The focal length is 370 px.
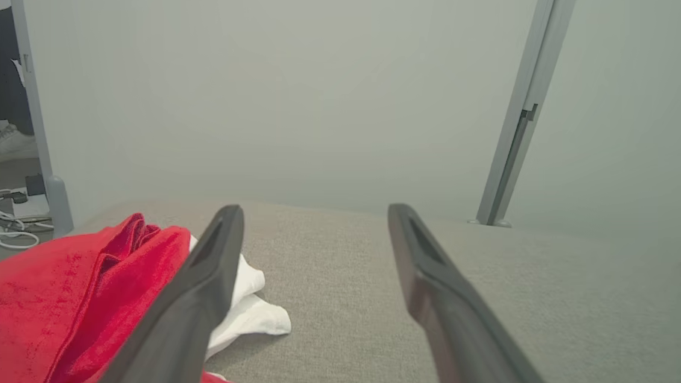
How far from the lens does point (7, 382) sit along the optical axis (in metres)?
0.195

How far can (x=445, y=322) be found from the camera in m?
0.071

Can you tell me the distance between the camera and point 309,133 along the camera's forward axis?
2.440 feet

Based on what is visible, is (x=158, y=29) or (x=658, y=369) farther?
(x=158, y=29)

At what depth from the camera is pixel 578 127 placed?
0.749 metres

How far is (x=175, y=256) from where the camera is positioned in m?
0.264

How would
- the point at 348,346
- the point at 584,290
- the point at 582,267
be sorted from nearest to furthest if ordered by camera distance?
the point at 348,346 < the point at 584,290 < the point at 582,267

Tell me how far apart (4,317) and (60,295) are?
0.107 ft

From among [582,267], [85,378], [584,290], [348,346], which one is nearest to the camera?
[85,378]

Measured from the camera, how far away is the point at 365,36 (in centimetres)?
66.8

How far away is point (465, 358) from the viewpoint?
0.210 ft

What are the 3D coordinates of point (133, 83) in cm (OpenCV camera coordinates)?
(-41.0, -21.3, 69.6)

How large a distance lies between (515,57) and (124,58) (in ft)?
2.441

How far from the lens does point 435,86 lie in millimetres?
706

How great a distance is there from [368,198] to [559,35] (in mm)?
480

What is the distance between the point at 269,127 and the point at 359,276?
1.497ft

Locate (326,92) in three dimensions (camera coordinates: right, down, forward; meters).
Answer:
(-0.028, -0.191, 0.710)

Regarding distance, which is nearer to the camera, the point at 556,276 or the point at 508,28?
the point at 556,276

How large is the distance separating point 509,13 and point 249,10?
0.470 meters

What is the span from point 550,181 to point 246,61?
2.206ft

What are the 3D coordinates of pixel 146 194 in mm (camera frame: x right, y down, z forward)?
(-428, 9, 797)

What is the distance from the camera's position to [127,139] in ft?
2.449

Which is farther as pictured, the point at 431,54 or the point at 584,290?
the point at 431,54
